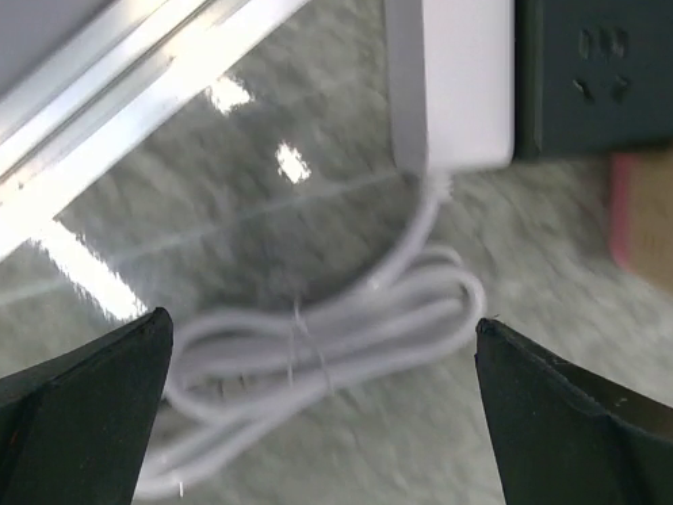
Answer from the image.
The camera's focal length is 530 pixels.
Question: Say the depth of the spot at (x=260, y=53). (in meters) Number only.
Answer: 0.208

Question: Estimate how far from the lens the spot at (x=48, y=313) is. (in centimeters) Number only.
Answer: 21.6

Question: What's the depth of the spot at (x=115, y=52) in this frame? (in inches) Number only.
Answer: 7.9

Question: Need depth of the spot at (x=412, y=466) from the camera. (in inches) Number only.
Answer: 10.2

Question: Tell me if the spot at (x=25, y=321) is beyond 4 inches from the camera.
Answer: Yes

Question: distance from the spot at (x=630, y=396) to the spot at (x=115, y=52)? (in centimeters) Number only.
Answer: 20.1

